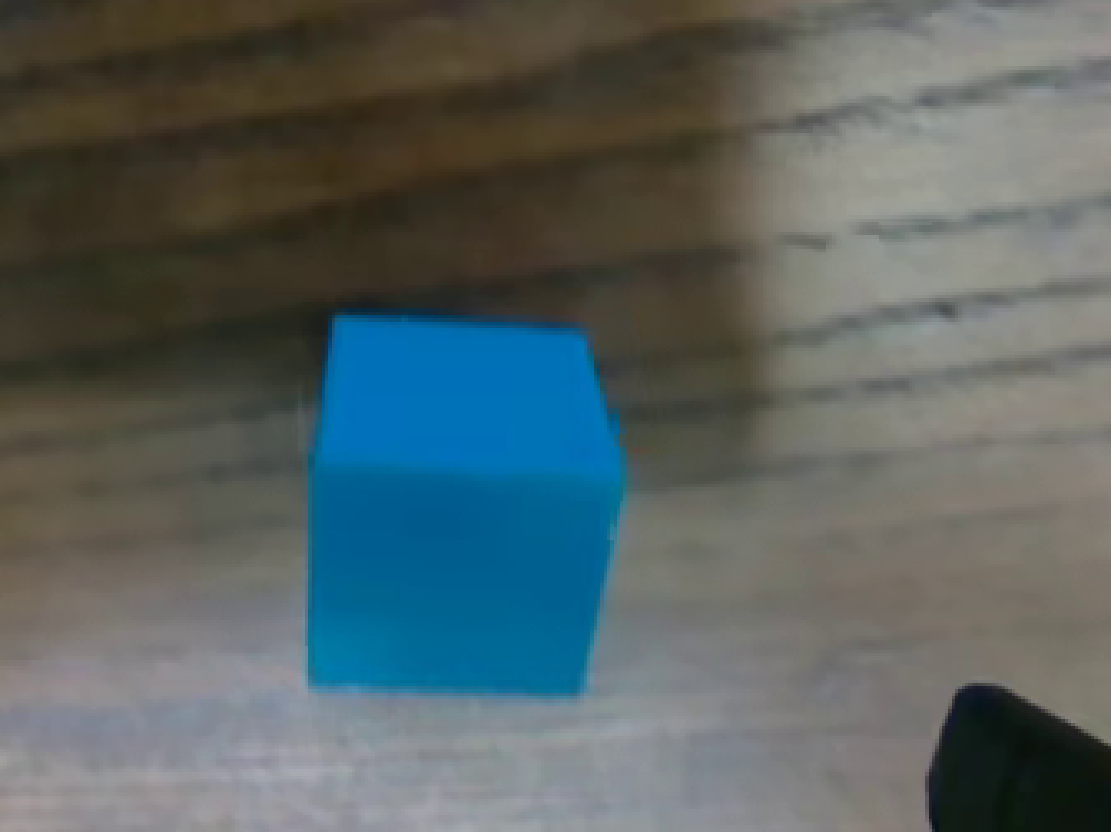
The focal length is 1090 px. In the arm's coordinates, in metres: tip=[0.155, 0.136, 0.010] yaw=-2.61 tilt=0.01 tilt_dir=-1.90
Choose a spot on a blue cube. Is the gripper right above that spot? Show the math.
Blue cube: at (462, 545)
Going straight down, the gripper lands at: (402, 552)
Gap right in the picture ≈ 0.004 m
Gap up in the picture ≈ 0.021 m
Picture right, in the arm's axes = (cos(yaw), sin(yaw)) = (cos(-2.61), sin(-2.61)) = (-0.862, -0.507)
Picture up, in the arm's axes = (-sin(yaw), cos(yaw)) = (0.507, -0.862)
Move = gap right × picture right + gap up × picture up = 0.004 × (-0.862, -0.507) + 0.021 × (0.507, -0.862) = (0.007, -0.020) m
Target = tip + move = (0.155, 0.136) + (0.007, -0.020) = (0.162, 0.116) m
Length of the move = √(0.007² + (-0.020)²) = 0.021 m
Lined up (within 0.02 m)? 0.021 ≥ 0.02, so no
